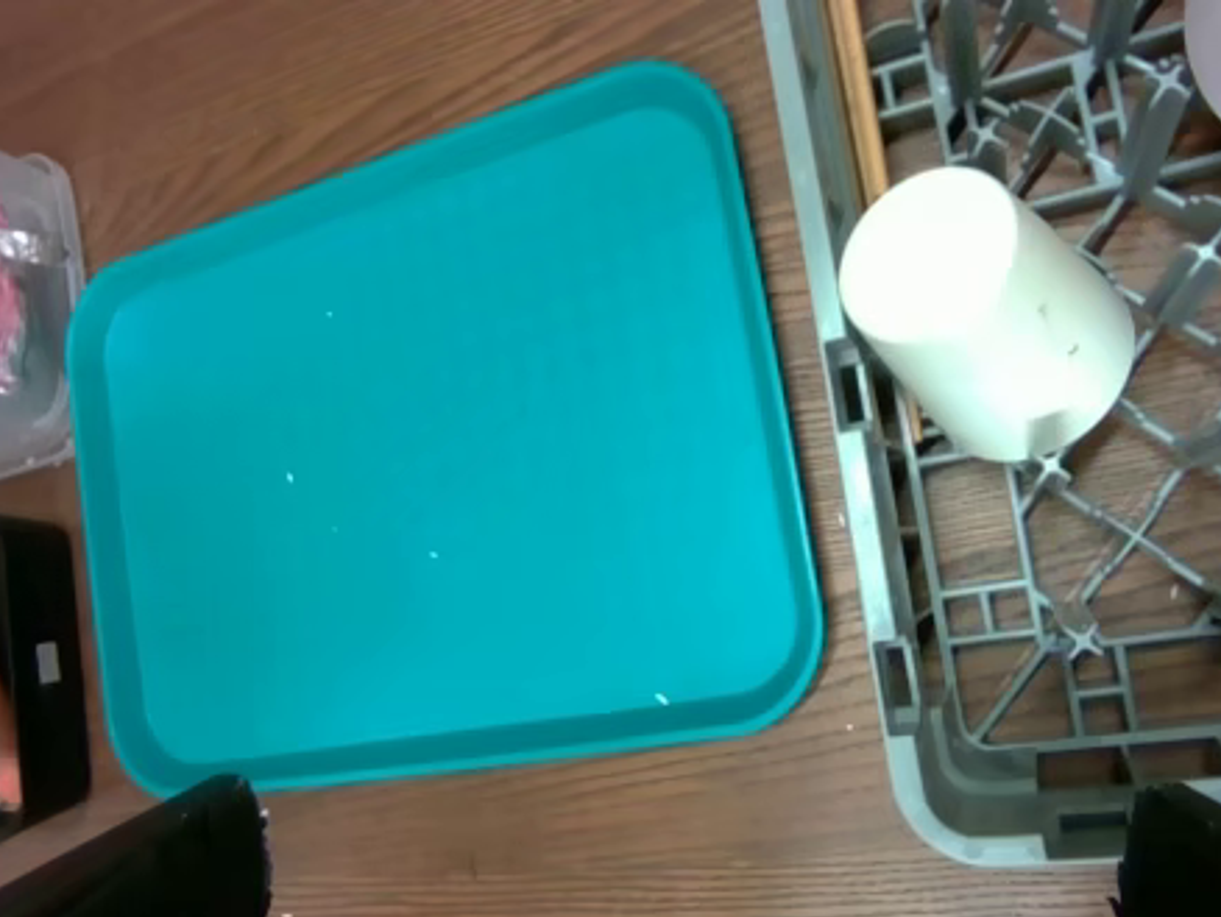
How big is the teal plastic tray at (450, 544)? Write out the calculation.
Real span ≈ 30.3 cm
Edge pixels: (373, 161), (482, 765)
Apparent span = √((482 − 373)² + (765 − 161)²) = 614 px
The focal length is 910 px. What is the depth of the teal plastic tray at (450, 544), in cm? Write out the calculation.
Distance from the camera = focal length × real span ÷ apparent span = 910 × 30.3 ÷ 614 = 44.9 cm
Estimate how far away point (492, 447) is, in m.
0.44
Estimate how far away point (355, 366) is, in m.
0.47
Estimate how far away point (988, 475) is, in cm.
36.0
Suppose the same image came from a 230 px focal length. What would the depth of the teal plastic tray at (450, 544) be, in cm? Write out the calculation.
Distance from the camera = focal length × real span ÷ apparent span = 230 × 30.3 ÷ 614 = 11.4 cm
